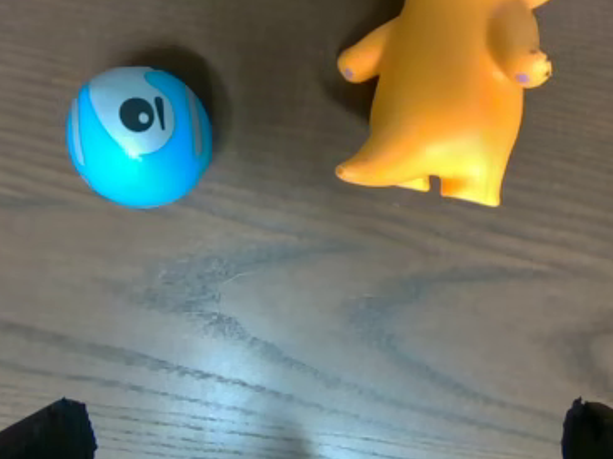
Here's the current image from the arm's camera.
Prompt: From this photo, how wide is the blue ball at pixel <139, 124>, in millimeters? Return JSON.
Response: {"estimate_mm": 56}

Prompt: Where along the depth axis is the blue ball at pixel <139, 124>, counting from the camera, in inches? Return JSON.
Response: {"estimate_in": 8.1}

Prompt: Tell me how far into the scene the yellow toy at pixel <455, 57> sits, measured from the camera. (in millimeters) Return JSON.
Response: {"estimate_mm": 206}

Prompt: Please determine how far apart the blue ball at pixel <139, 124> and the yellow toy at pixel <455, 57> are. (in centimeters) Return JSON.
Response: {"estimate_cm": 12.2}

